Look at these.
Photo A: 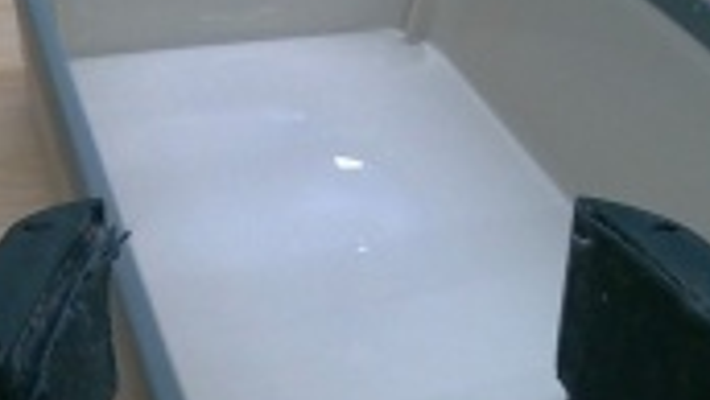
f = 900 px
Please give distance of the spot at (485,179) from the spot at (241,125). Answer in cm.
~9.1 centimeters
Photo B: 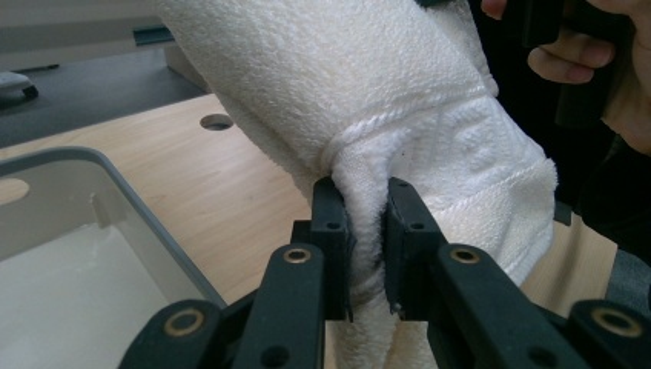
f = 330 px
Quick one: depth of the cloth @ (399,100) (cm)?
~10.8 centimeters
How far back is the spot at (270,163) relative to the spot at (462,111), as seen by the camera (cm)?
~31.1 centimeters
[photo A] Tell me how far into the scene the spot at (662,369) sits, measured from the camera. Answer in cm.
~8.6 centimeters
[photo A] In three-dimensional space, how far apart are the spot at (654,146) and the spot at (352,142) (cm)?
~10.3 centimeters
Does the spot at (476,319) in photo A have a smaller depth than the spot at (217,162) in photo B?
yes
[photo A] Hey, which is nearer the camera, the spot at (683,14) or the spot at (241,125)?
the spot at (683,14)
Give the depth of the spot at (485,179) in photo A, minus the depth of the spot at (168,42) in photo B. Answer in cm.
-106.7 centimeters
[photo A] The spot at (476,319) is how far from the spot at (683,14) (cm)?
~11.1 centimeters
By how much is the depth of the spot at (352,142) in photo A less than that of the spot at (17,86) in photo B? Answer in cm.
111.3 centimeters
